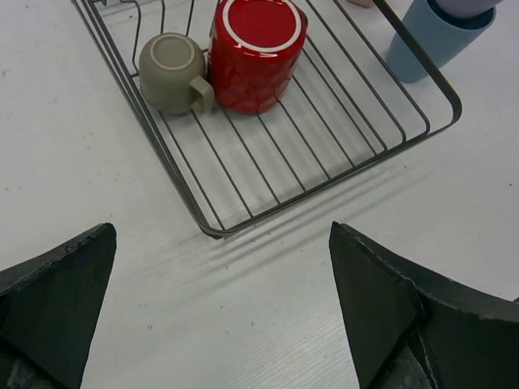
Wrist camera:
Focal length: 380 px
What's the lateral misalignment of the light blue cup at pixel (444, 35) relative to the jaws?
21.3 centimetres right, roughly.
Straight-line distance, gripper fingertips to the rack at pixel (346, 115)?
33.2 centimetres from the fingertips.
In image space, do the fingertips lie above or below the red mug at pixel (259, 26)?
In the 2D image, the fingertips are below the red mug at pixel (259, 26).
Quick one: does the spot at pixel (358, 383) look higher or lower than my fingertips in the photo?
In the photo, the spot at pixel (358, 383) appears lower than the fingertips.
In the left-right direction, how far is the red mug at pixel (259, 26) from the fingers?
Close to 2.6 centimetres right.
